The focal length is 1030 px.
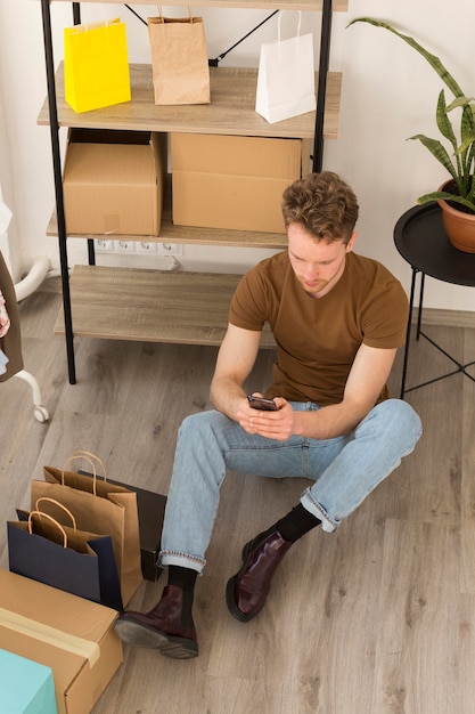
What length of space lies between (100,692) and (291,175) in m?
1.39

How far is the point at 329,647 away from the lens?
2.45 m

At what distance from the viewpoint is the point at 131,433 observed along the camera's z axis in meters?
3.01

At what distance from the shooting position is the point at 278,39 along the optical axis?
275 cm

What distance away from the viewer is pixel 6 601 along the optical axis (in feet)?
7.65

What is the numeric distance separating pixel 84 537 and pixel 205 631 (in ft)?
1.31

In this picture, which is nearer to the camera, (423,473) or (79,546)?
(79,546)

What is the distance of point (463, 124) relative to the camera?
8.98 ft

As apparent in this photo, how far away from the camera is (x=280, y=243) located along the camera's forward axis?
2.85 m

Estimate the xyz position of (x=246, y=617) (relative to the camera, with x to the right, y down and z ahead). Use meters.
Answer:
(0.02, 0.63, 2.47)

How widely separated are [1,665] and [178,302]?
139cm

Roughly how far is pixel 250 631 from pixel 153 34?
1482 mm

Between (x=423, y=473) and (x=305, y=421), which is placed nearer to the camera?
(x=305, y=421)

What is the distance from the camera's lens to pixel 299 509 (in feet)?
8.16

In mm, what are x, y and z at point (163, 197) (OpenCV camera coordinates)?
(-215, -462, 2992)

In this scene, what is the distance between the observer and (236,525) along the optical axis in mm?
2748

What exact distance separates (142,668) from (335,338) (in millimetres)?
908

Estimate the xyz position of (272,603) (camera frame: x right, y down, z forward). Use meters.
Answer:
(0.09, 0.61, 2.55)

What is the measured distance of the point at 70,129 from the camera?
292 cm

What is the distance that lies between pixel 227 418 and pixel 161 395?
0.66 m
